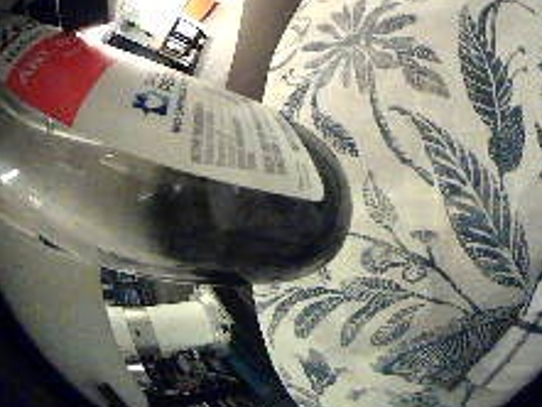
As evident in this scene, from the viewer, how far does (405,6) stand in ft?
0.188

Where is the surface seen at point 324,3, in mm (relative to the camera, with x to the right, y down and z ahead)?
(49, -197, 106)

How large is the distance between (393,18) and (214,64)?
2985 millimetres

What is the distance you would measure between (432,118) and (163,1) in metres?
4.923

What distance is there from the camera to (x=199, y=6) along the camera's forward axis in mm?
2416

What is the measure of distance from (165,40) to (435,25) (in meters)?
4.448

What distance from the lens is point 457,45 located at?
0.045 metres

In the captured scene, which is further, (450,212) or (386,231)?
(386,231)

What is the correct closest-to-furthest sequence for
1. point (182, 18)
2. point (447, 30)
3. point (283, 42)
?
1. point (447, 30)
2. point (283, 42)
3. point (182, 18)

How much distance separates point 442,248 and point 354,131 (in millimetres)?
88

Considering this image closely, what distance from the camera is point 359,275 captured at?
0.107 metres

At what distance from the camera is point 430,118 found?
0.070 metres

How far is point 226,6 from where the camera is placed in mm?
2453

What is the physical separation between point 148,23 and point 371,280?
188.29 inches

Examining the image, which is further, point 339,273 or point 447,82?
point 339,273

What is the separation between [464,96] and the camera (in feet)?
0.173

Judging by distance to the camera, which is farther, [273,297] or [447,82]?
[273,297]

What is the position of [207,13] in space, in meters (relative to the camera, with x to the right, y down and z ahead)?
(-1.699, -4.001, 2.589)

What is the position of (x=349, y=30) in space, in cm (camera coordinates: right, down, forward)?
(6.2, -13.6, 9.5)

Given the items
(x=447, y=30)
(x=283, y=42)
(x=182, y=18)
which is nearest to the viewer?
(x=447, y=30)

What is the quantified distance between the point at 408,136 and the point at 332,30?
4.72 inches

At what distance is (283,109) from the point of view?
150mm

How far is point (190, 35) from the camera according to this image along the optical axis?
2.642 metres
